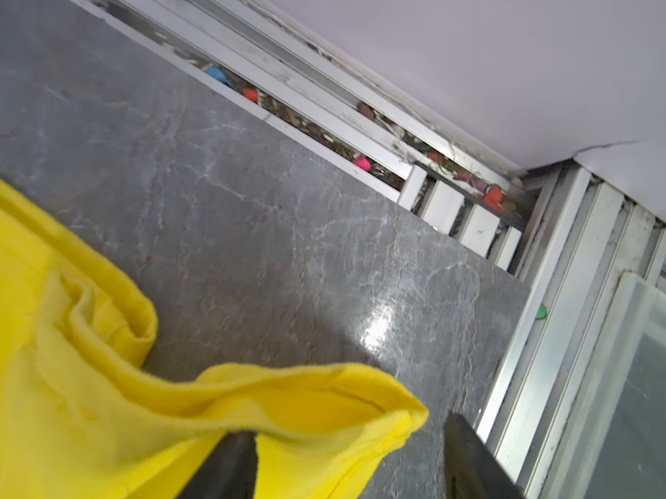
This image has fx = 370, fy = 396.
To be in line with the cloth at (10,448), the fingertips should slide 14.1 cm left.
